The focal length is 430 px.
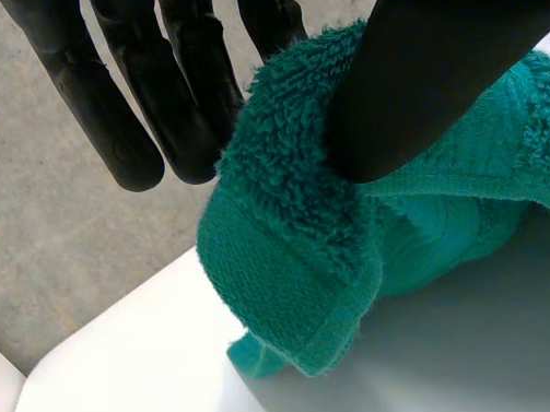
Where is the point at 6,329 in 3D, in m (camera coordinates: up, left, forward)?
(-0.167, 0.362, 0.560)

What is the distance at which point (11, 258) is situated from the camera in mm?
539

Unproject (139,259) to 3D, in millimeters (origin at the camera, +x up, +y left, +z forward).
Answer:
(-76, 192, 601)

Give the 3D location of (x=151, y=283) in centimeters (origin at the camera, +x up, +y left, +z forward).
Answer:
(-10.5, 16.8, 57.8)

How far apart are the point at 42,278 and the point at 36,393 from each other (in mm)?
143

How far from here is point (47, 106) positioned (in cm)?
50.3

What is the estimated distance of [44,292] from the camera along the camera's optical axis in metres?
0.566

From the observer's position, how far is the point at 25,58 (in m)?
0.480

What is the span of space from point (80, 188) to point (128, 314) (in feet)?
0.570

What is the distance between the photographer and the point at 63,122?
51.5 centimetres

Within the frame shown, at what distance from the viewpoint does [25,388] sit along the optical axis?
53.1 centimetres

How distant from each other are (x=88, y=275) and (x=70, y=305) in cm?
4.9

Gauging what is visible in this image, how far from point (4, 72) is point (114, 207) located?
20.8cm

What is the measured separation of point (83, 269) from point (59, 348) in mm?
110

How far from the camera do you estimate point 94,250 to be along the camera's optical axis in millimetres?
575

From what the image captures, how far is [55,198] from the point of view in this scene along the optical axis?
21.12 inches

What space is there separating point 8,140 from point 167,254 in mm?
254

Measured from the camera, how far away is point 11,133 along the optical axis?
19.61 inches
